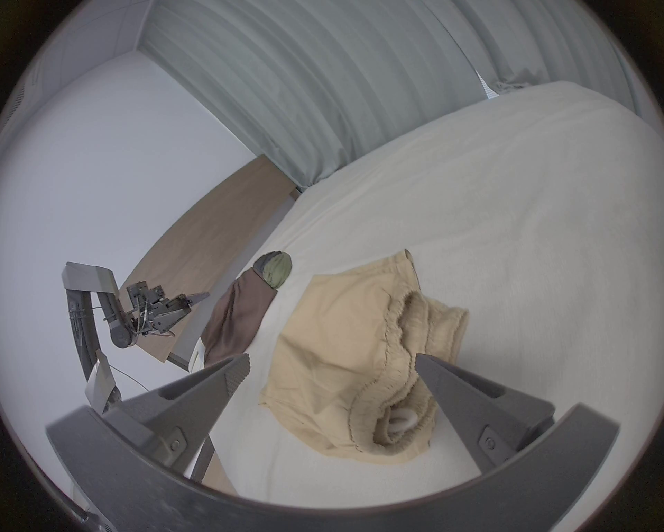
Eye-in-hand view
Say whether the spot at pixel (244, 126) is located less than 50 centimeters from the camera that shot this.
No
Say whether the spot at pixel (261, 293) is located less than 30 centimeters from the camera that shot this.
No
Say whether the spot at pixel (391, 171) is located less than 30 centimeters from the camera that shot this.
No
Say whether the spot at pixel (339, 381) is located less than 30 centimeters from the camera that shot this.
Yes
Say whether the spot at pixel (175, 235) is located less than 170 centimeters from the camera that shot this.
Yes
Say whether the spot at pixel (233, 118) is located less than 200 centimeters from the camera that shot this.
Yes
